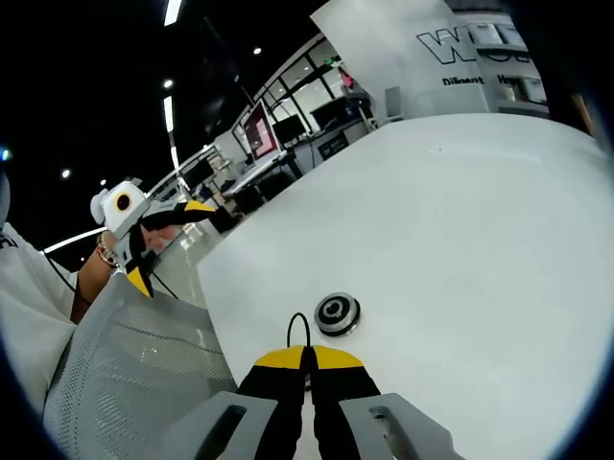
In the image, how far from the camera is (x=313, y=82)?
9.356 feet

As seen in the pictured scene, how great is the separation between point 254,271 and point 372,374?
0.880 ft

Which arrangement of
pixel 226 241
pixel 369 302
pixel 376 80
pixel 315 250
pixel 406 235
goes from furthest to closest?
1. pixel 376 80
2. pixel 226 241
3. pixel 315 250
4. pixel 406 235
5. pixel 369 302

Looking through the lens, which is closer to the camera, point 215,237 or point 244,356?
point 244,356

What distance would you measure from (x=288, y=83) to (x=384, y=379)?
4610mm

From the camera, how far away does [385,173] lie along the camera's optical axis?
406mm

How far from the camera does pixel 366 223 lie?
0.295 metres

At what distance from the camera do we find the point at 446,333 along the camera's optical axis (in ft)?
0.401

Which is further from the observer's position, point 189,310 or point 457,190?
point 189,310

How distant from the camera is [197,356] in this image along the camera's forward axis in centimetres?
22.2

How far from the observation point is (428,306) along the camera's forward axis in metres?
0.151

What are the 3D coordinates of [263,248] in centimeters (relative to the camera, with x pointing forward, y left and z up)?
(40.4, 9.2, -0.5)

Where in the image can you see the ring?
[296,331]

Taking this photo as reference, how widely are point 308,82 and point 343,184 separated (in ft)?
12.492

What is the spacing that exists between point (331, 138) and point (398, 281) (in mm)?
2196

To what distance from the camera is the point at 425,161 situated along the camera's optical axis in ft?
1.194

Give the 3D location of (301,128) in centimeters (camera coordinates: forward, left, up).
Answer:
(252.3, 10.0, 165.9)

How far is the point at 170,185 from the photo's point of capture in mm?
4299
